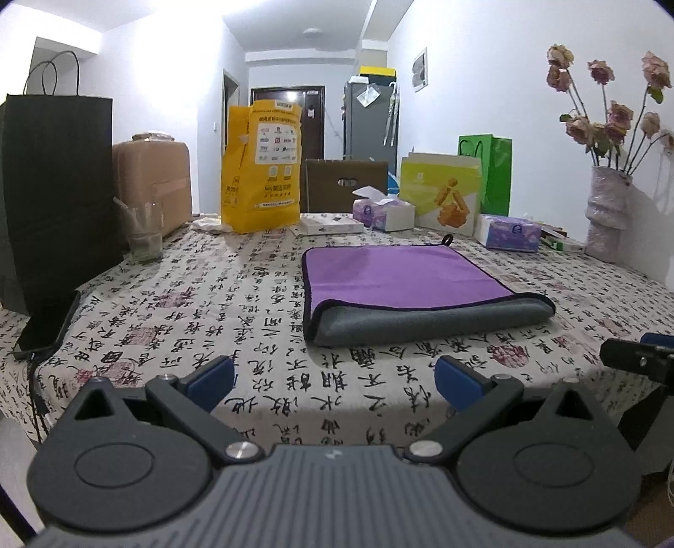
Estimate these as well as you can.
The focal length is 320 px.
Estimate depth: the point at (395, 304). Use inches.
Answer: 14.3 in.
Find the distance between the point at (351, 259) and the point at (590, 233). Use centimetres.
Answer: 65.6 cm.
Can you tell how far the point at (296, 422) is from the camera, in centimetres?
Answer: 21.0 cm.
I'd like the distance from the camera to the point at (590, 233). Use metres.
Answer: 0.617 m.
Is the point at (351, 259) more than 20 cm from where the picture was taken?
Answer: Yes.
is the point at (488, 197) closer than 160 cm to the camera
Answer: Yes.
